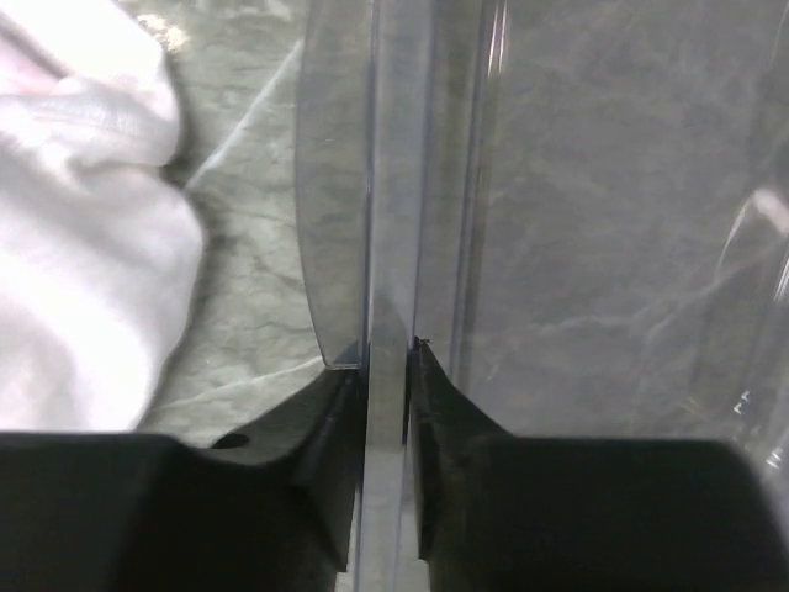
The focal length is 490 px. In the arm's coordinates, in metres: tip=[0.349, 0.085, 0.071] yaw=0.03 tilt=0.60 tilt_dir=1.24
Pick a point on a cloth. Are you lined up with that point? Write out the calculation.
Cloth: pixel (102, 241)
Spot straight below the gripper: (386, 353)
Error right in the picture ≈ -0.080 m
Error up in the picture ≈ 0.035 m
Picture right, in the arm's axes = (cos(yaw), sin(yaw)) = (cos(0.03), sin(0.03)) = (1.000, 0.030)
Picture up, in the arm's axes = (-sin(yaw), cos(yaw)) = (-0.030, 1.000)
Move = error right * picture right + error up * picture up = -0.080 * (1.000, 0.030) + 0.035 * (-0.030, 1.000) = (-0.081, 0.033) m
Goal = tip + move = (0.349, 0.085) + (-0.081, 0.033) = (0.268, 0.118) m
Distance to move = sqrt((-0.081)^2 + 0.033^2) = 0.087 m
Lined up (within 0.02 m)? 0.087 >= 0.02, so no
